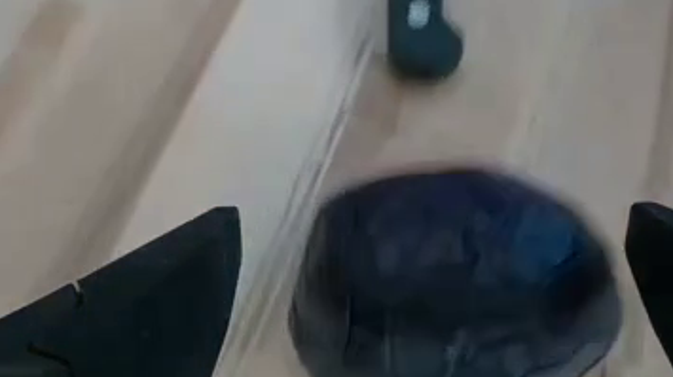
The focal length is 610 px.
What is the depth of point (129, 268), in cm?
7.8
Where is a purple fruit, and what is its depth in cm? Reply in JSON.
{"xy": [452, 296], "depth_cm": 9.7}
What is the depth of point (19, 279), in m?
0.153
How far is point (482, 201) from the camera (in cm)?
10.7
